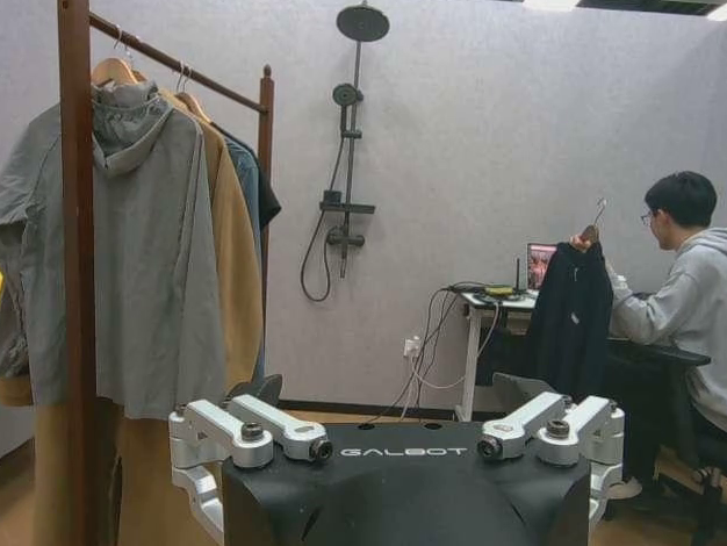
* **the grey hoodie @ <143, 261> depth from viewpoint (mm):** 883
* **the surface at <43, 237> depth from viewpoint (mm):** 875
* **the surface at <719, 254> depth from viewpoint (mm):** 1364
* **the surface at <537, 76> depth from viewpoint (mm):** 2306
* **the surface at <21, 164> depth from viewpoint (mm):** 891
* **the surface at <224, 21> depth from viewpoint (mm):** 2284
